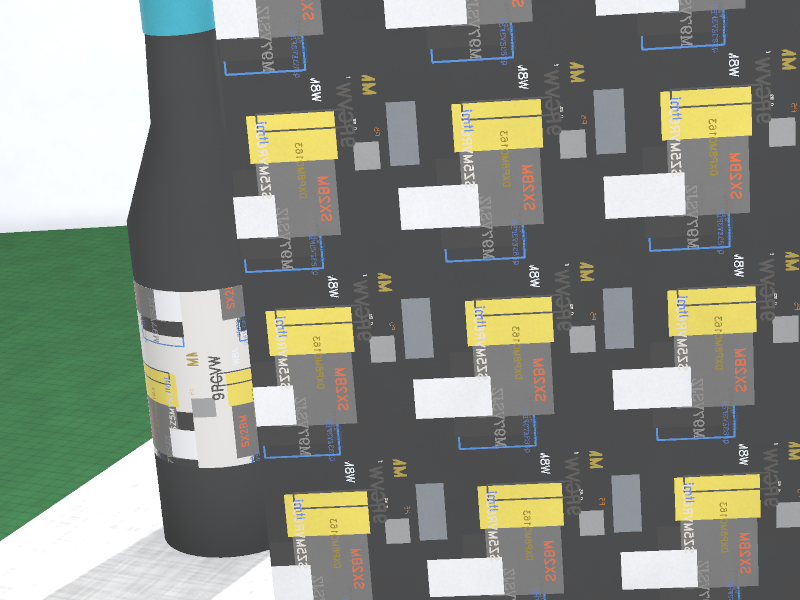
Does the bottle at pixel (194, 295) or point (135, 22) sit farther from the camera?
Point (135, 22)
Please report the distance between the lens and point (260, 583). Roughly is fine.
About 82cm
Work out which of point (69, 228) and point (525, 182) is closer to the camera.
Point (525, 182)
